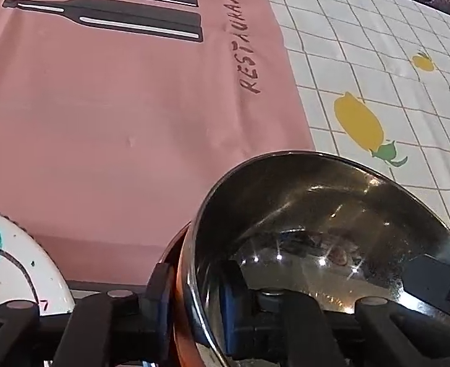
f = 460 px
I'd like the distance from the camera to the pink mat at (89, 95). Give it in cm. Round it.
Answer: about 32 centimetres
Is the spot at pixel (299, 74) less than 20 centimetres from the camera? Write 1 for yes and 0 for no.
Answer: 0
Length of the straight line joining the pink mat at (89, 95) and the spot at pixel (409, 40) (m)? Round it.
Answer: about 0.42 metres
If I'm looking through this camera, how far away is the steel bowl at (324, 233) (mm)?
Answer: about 198 millimetres
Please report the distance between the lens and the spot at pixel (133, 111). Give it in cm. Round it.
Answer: about 32 centimetres
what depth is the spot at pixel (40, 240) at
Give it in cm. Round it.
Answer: about 24 centimetres
